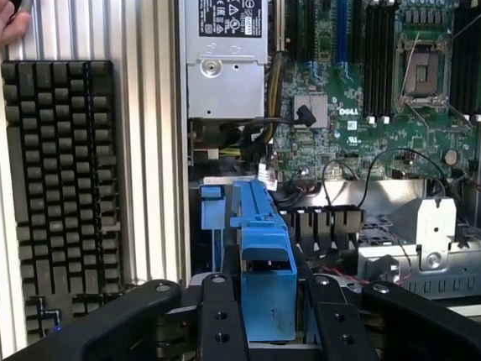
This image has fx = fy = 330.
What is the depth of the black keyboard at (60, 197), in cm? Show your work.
Physical size ~ 12.0 cm
Edges: (15, 202), (119, 192)
Apparent size = sqrt((119 - 15)**2 + (202 - 192)**2) = 104 px
Depth = focal length * physical size / apparent size = 330 * 12.0 / 104 = 38.1 cm
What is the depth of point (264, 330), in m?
0.117
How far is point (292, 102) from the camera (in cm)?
42.3
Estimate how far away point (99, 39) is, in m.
0.412
